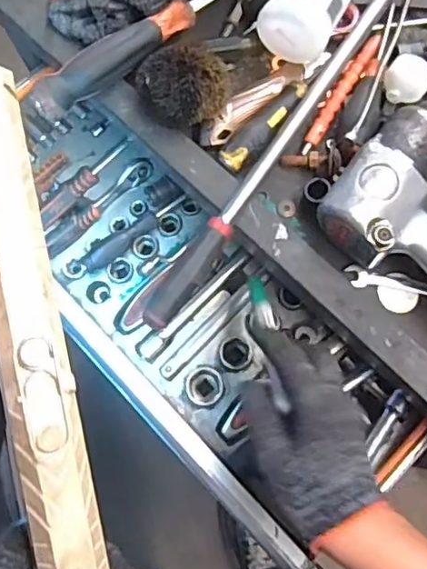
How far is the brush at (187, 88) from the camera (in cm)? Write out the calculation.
Edges: (133, 85), (230, 85)
Real span across the view ~ 9.2 cm
Span in the image = 230 - 133 = 97 px
Focal length ~ 600 px
Depth = focal length * real span / span in the image = 600 * 9.2 / 97 = 56.9 cm
